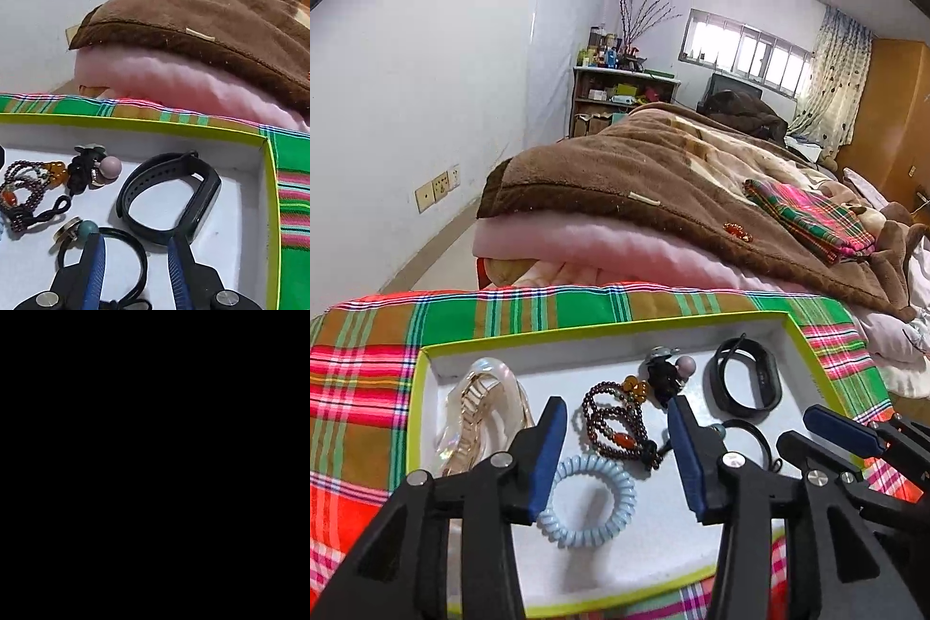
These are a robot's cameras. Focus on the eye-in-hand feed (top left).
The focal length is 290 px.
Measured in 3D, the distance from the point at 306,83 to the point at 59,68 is 97.5 cm.
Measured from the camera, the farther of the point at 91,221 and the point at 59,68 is the point at 59,68.
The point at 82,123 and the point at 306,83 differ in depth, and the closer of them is the point at 82,123.
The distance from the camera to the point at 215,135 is 18.7 cm.
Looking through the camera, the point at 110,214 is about 17.9 cm away.
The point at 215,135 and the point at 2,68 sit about 93.5 cm from each other.
